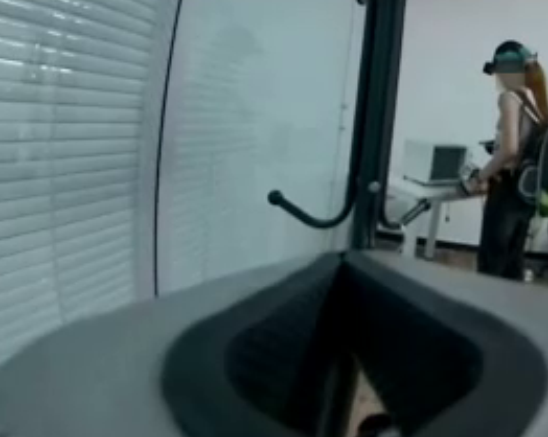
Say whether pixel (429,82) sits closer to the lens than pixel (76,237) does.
No
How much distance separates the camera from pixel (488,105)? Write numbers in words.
Two hundred thirty-four centimetres
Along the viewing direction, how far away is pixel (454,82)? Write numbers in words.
Two hundred thirty-nine centimetres
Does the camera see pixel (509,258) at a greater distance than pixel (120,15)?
Yes
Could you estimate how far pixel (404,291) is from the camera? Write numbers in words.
Nine centimetres
